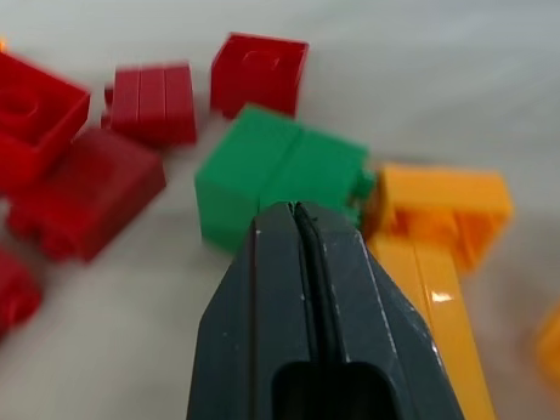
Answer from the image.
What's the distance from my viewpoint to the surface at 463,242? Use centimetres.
Its depth is about 14 centimetres.
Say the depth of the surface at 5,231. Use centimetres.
I'd estimate 15 centimetres.
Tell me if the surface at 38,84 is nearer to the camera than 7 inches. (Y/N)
Y
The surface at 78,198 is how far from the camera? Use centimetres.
It's roughly 14 centimetres from the lens.
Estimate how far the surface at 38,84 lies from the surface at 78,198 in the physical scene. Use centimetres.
~4 centimetres
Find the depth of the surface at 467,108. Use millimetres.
I'd estimate 192 millimetres.
